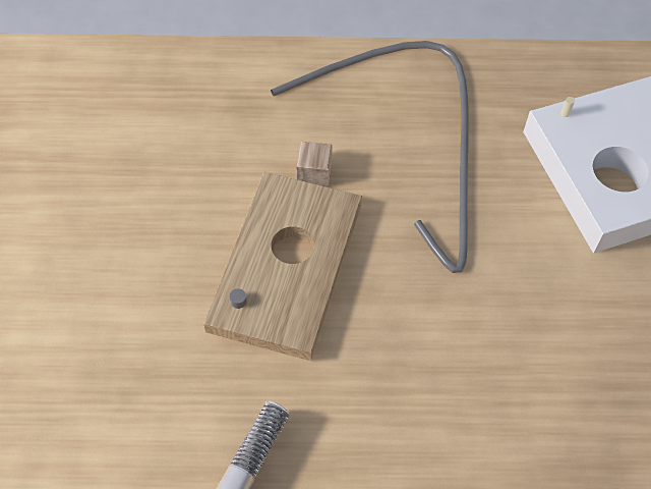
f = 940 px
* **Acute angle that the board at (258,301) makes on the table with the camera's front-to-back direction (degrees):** 15
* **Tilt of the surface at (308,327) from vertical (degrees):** 90
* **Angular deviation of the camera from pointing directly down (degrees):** 31
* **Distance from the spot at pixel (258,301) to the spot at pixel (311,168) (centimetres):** 12.0
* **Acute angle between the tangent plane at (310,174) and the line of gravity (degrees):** 0
